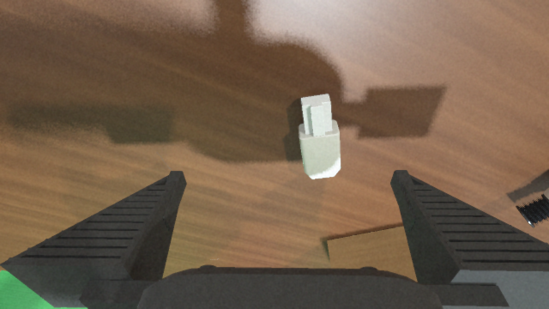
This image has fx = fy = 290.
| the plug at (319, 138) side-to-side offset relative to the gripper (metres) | right 0.014 |
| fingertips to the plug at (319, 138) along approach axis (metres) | 0.020 |
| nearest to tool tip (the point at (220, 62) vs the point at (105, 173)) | point at (220, 62) |
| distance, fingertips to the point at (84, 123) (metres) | 0.099 |
